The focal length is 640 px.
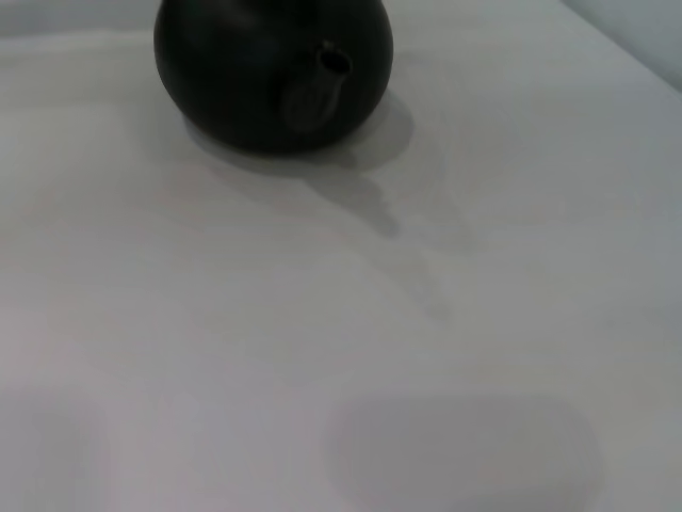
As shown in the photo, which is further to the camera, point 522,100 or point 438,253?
point 522,100

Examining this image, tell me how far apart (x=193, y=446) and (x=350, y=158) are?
0.194m

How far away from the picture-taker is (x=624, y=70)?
47.5 centimetres

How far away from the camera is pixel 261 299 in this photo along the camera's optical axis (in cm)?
28.8

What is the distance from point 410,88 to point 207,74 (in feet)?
0.533

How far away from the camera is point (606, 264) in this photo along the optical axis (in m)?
0.320

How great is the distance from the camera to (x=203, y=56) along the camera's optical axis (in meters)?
0.318

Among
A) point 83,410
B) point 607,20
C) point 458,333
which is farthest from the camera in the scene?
point 607,20

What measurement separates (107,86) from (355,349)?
0.831ft

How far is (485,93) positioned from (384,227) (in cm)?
16.1

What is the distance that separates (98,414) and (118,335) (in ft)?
0.123

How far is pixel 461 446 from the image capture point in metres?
0.242

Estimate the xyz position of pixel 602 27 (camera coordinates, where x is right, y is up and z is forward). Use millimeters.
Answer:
(213, 193, 547)

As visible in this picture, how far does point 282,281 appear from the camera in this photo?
0.297 metres

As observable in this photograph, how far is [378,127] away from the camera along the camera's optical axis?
397 millimetres

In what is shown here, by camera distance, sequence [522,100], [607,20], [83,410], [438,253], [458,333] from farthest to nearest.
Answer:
[607,20], [522,100], [438,253], [458,333], [83,410]

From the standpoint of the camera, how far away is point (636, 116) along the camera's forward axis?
0.428m

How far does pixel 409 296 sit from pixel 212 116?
138 mm

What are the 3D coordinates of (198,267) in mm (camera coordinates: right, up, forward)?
(-69, -5, 300)

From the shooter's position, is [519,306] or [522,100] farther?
[522,100]

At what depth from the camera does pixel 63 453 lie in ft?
0.750

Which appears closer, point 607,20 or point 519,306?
point 519,306

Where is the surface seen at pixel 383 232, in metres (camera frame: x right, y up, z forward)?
(0.018, 0.013, 0.327)
